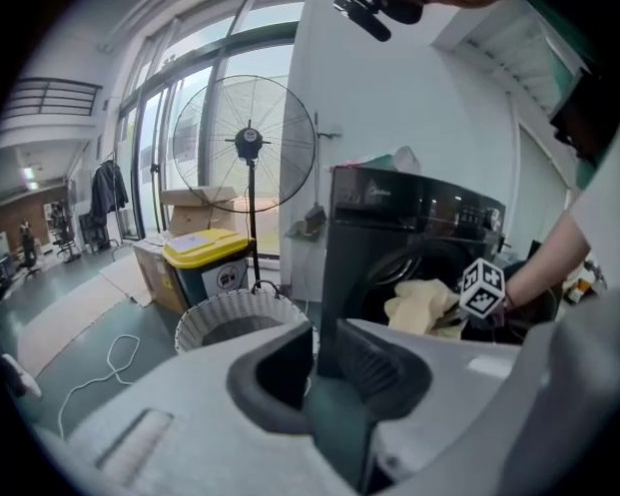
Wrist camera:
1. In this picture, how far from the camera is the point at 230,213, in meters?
1.179 meters
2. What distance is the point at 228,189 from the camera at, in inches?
44.7 inches
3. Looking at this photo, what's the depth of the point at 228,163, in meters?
1.266 meters
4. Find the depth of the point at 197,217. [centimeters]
98.0 centimeters
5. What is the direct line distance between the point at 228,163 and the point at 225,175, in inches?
4.8 inches
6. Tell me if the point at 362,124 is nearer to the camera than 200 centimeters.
yes
